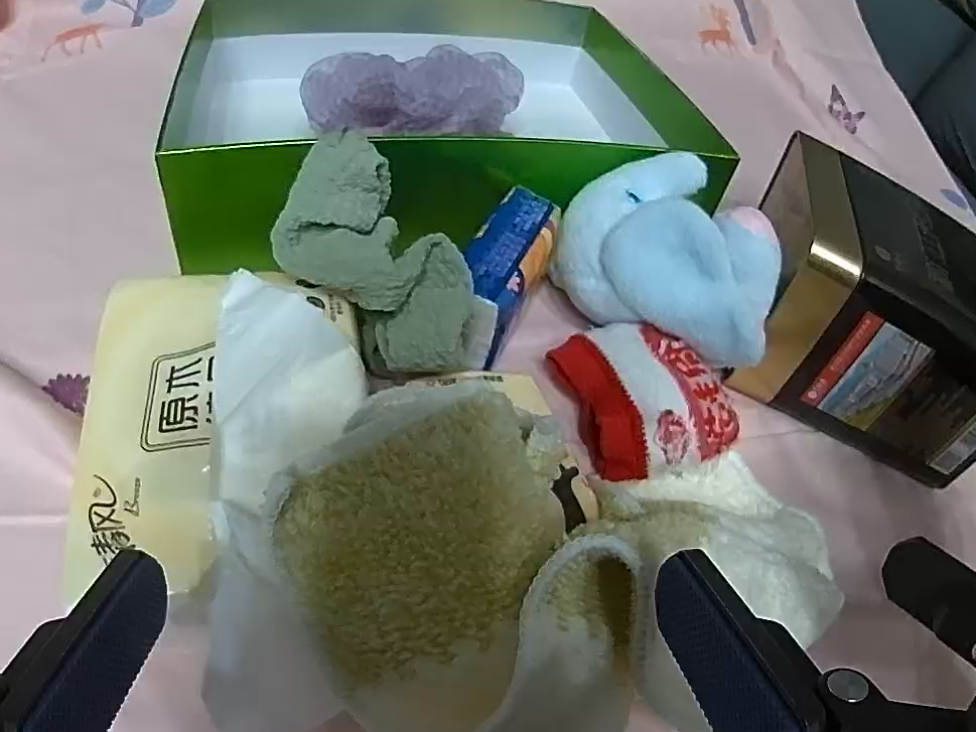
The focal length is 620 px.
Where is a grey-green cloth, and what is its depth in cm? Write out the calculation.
Location: (331, 233)
Endpoints: (297, 177), (466, 349)
Span in pixels = sqrt((466 - 297)^2 + (349 - 177)^2) = 241 px
True span: about 8.2 cm
Distance from the camera = focal length * true span / span in pixels = 620 * 8.2 / 241 = 21.1 cm
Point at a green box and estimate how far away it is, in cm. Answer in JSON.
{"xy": [203, 164], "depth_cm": 22.7}
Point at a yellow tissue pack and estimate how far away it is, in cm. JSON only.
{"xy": [142, 473], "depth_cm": 15.8}
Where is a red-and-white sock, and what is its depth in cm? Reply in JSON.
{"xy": [657, 410], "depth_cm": 21.6}
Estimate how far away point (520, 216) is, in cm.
24.9
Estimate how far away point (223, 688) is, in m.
0.122
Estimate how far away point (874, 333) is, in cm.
20.7
